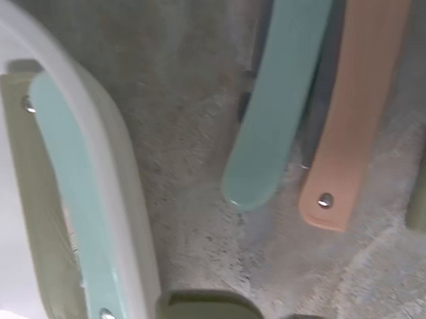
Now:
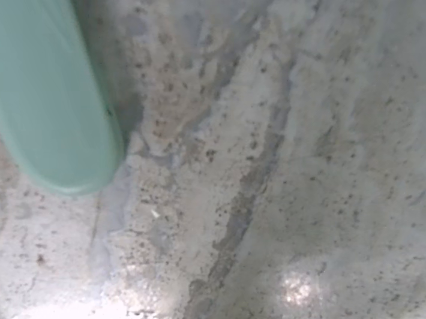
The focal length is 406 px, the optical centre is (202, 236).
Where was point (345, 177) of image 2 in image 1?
out of view
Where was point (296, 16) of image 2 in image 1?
out of view
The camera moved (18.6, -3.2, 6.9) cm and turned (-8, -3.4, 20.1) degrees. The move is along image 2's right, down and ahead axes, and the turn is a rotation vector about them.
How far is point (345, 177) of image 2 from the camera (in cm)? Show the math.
Same point in image 1: out of view, so can't triangulate
Estimated depth ≈ 9.3 cm
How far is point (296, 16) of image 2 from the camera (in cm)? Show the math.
Same point in image 1: out of view, so can't triangulate
Estimated depth ≈ 7.9 cm
